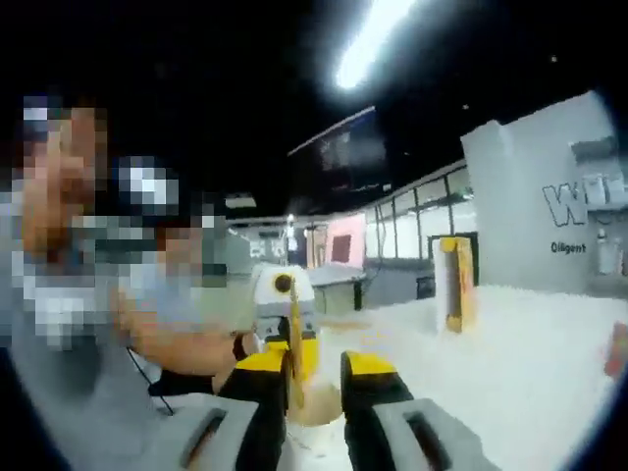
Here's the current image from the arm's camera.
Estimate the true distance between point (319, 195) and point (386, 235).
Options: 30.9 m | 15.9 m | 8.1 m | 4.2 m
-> 4.2 m
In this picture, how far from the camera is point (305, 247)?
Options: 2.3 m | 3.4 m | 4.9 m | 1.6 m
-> 4.9 m
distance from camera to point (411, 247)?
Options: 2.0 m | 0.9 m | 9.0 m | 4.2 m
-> 4.2 m
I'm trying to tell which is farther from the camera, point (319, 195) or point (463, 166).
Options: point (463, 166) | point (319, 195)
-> point (463, 166)
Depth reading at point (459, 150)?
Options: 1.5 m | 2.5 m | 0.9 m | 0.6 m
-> 2.5 m
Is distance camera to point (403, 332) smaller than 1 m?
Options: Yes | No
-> Yes
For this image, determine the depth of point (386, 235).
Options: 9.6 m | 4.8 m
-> 4.8 m
